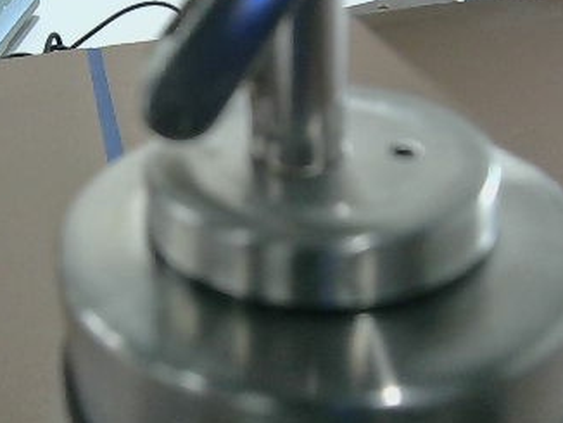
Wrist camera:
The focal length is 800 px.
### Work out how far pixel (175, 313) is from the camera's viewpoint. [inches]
4.9 inches

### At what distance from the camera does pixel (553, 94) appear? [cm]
50.7 centimeters

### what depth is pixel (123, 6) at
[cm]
98.1 centimeters

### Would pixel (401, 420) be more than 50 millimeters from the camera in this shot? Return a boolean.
true

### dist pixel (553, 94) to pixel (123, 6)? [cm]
62.9 centimeters

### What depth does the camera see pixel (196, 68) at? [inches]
4.6 inches

